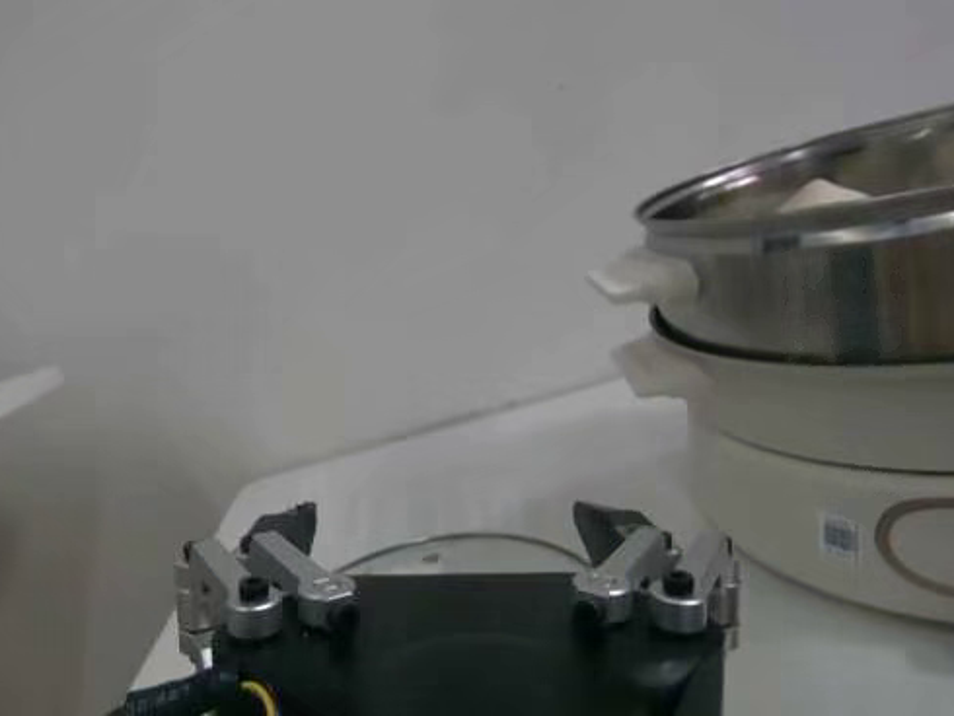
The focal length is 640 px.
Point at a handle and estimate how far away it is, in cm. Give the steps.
Location: (647, 277)
Edges: (588, 276), (696, 276)
Span in pixels = 696 - 588 = 108 px
Actual span ~ 6.5 cm
Depth = focal length * actual span / span in pixels = 640 * 6.5 / 108 = 38.5 cm
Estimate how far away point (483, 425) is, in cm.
72.5
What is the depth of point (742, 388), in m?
0.343
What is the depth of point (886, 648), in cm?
31.3
